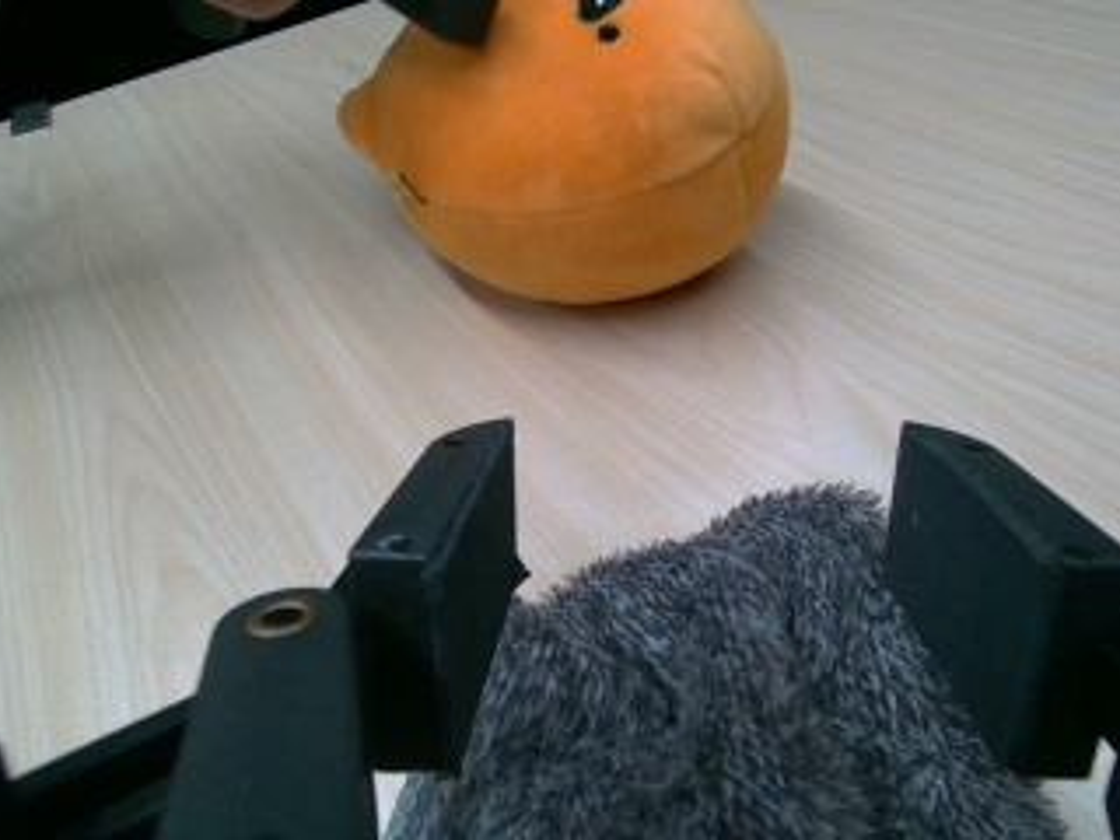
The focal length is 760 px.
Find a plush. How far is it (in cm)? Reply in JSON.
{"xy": [589, 159], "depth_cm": 21.6}
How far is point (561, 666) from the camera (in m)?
0.140
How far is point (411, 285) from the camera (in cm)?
29.7
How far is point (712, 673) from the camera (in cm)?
13.8
